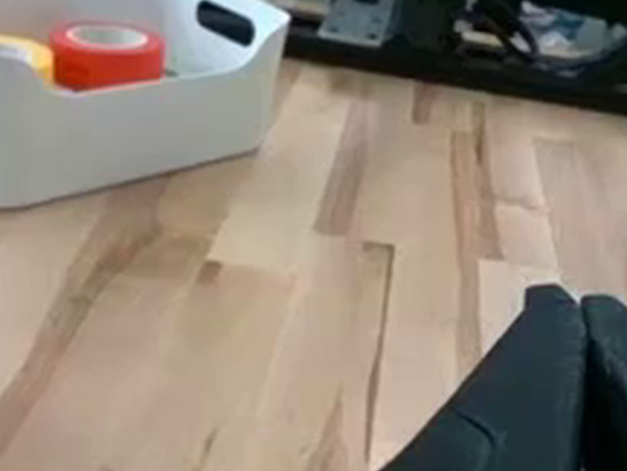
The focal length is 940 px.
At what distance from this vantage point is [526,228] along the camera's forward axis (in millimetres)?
482

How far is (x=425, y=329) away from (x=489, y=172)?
0.550ft

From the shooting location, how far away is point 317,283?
0.421 m

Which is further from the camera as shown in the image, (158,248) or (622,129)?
(622,129)

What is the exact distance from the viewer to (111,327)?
1.260 ft

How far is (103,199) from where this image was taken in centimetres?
47.2

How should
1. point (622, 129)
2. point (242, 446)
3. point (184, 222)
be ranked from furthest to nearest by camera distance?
point (622, 129)
point (184, 222)
point (242, 446)

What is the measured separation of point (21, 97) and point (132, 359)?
15.5cm

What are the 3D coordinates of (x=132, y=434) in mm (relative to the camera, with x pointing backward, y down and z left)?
(-336, 66, 58)

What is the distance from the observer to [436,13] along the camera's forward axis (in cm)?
72.1

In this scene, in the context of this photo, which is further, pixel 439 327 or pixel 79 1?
pixel 79 1

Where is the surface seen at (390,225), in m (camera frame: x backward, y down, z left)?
(-0.471, -0.005, -0.040)

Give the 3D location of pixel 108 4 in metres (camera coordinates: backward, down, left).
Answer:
(-0.620, -0.147, 0.126)

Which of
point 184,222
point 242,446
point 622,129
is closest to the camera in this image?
point 242,446

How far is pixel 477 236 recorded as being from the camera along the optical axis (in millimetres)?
470

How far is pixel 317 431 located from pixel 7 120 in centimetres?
21.8

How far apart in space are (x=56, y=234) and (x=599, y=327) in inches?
14.59

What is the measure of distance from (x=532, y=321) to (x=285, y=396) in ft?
0.874

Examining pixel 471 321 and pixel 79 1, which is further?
pixel 79 1

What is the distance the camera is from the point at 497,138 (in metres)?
0.592

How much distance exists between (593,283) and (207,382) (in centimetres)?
19.7

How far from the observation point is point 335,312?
1.321 feet

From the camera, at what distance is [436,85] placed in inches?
27.41
